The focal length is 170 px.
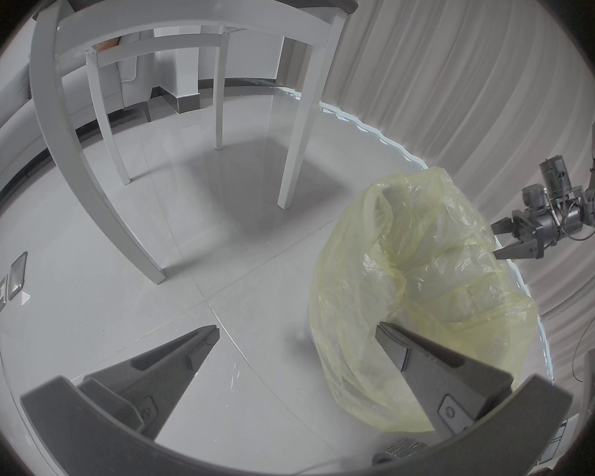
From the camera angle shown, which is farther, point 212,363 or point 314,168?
point 314,168

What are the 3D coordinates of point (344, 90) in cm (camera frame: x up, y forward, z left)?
(128.1, 119.0, -40.9)

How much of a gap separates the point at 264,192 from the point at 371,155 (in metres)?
0.727

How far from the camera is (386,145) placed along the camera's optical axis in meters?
1.111

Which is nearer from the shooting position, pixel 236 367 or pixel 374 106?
pixel 236 367

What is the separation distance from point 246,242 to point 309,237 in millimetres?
149

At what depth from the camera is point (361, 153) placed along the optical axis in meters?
0.842

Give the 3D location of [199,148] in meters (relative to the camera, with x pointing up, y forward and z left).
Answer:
(0.332, 0.539, 0.357)

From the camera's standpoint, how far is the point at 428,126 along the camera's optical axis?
2.945 feet

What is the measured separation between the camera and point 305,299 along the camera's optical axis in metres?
0.324

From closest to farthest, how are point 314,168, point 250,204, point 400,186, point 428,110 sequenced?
point 400,186 → point 250,204 → point 314,168 → point 428,110

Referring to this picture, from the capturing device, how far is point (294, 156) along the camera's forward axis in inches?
13.15

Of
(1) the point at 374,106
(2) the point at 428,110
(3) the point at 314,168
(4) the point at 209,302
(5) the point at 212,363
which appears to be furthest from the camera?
(1) the point at 374,106

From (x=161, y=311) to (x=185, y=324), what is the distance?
53 mm

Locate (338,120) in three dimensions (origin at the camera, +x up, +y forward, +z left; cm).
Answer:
(92.3, 118.7, -32.5)

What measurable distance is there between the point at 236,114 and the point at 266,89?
1.101m

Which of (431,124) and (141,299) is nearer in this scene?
(141,299)

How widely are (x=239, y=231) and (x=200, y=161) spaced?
329 mm

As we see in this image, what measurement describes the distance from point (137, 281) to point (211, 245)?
0.560 feet

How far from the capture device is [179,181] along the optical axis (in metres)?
0.423

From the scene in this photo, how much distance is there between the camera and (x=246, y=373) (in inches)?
8.80

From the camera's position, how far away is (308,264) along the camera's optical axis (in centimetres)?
37.1

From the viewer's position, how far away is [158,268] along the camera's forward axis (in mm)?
252
